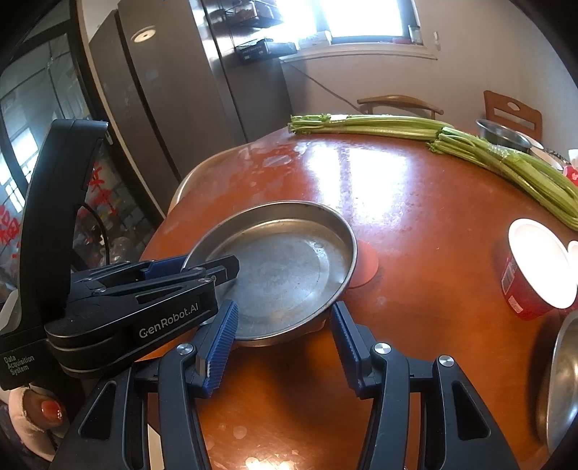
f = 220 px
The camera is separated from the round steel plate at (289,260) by 181 millimetres.
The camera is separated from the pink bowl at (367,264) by 211 millimetres.
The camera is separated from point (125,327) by 62 millimetres.
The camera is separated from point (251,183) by 380 millimetres.
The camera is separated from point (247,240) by 210 millimetres.
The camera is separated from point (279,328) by 136 millimetres.
